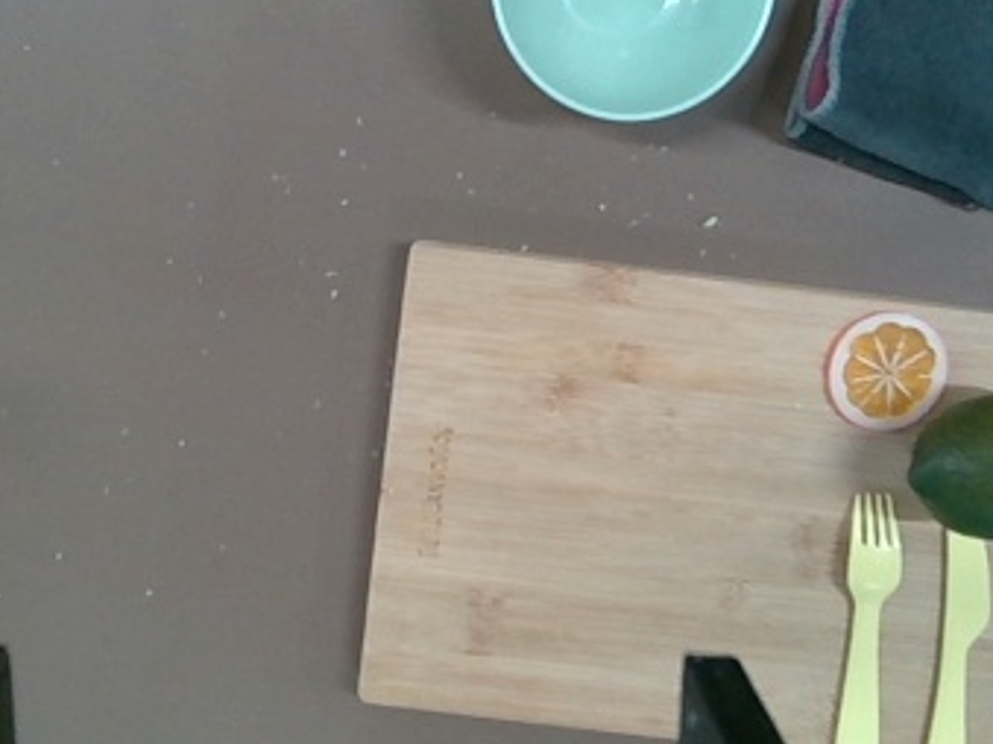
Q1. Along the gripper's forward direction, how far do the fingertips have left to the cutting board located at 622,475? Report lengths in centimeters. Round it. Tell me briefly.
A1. 38 cm from the fingertips.

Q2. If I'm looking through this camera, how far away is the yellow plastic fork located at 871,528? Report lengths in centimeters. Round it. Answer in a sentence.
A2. The yellow plastic fork located at 871,528 sits about 54 cm away.

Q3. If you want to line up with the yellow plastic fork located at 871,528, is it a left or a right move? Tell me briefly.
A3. Right, judging by the image.

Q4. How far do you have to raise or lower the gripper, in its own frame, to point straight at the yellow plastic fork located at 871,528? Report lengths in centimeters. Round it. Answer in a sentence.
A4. In the gripper frame, the vertical correction needed to align with the yellow plastic fork located at 871,528 is 11 cm down.

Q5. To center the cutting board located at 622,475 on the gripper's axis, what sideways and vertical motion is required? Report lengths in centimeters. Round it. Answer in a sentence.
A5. The alignment correction needed for the cutting board located at 622,475 in the gripper's frame is 11 cm right and 9 cm down.

